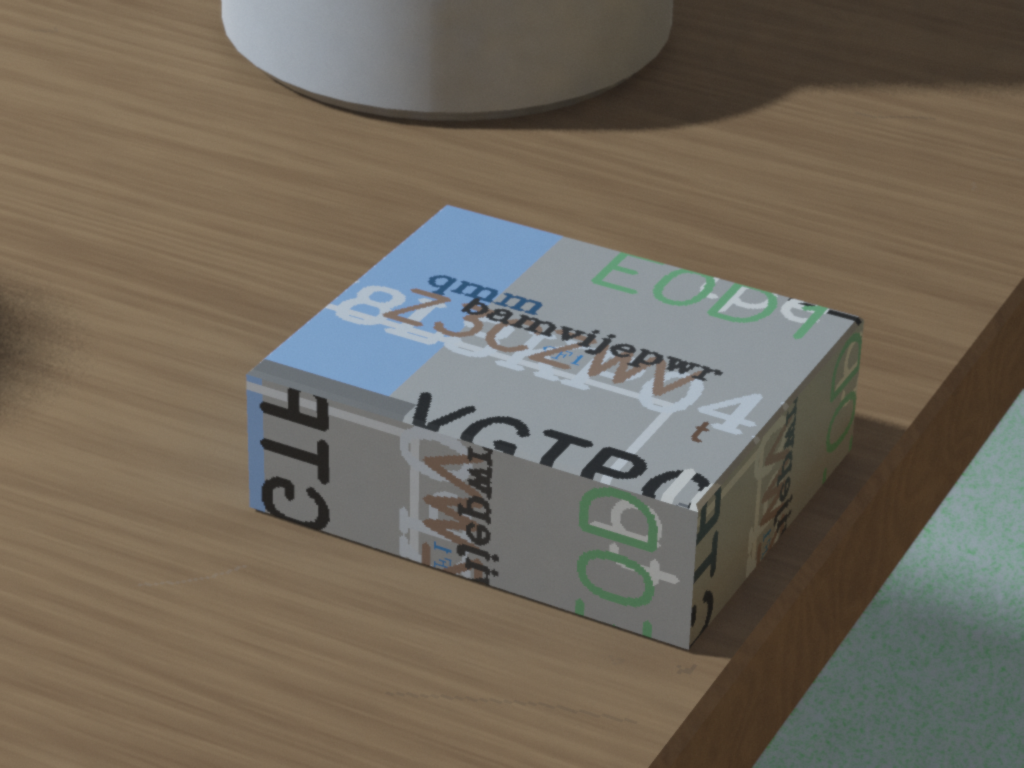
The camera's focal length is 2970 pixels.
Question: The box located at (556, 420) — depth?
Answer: About 493 millimeters

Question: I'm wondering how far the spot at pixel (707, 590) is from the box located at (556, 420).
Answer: About 38 millimeters

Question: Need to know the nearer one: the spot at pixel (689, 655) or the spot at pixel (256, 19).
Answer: The spot at pixel (689, 655)

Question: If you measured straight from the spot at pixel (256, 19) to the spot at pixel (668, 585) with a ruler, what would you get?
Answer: About 224 millimeters

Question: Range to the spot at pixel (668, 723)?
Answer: About 471 millimeters

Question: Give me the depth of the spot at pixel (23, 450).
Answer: About 534 millimeters

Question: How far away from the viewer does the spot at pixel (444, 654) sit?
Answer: About 485 millimeters

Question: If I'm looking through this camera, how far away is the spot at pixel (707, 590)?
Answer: About 487 millimeters

